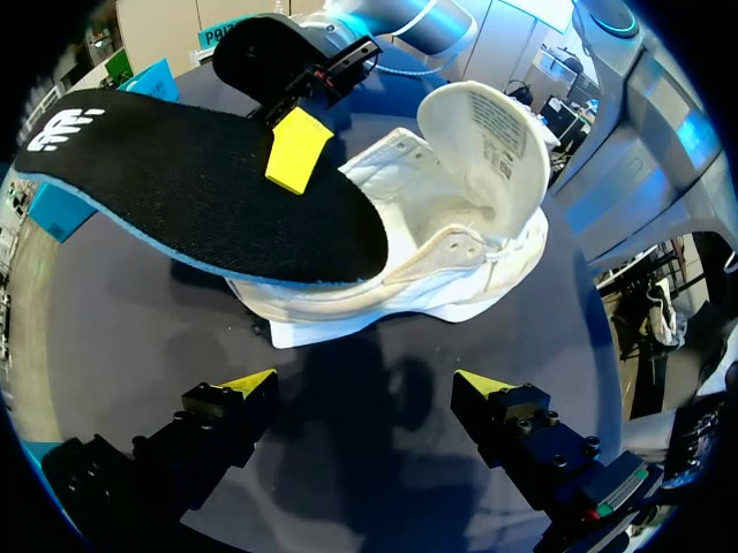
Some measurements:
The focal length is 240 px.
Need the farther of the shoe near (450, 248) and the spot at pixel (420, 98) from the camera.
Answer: the spot at pixel (420, 98)
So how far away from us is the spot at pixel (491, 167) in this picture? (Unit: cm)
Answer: 10.6 cm
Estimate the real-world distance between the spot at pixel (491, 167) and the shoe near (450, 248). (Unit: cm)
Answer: 5.2 cm
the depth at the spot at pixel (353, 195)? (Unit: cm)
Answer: 13.6 cm
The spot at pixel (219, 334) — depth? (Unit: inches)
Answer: 7.3 in
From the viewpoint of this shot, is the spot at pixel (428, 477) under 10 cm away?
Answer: no
